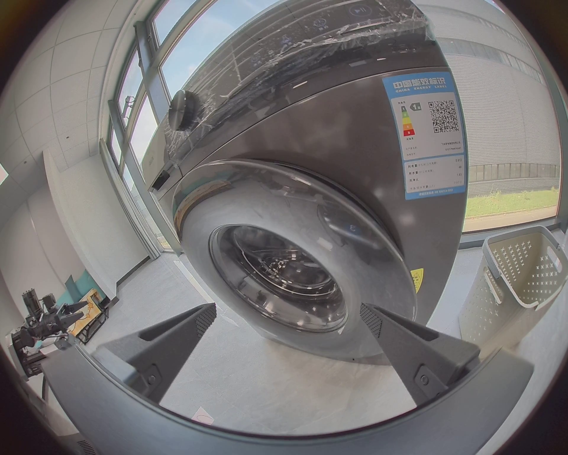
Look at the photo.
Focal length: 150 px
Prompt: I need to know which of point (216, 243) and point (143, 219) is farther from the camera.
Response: point (143, 219)

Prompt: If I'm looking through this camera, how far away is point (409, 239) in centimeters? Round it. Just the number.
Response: 14

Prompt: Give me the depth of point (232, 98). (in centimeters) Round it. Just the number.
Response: 13

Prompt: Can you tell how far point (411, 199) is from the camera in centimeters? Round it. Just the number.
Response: 12

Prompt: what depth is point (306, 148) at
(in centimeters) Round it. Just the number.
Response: 14

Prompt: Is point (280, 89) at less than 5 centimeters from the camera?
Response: No

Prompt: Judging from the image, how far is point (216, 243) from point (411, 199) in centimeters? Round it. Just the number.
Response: 34

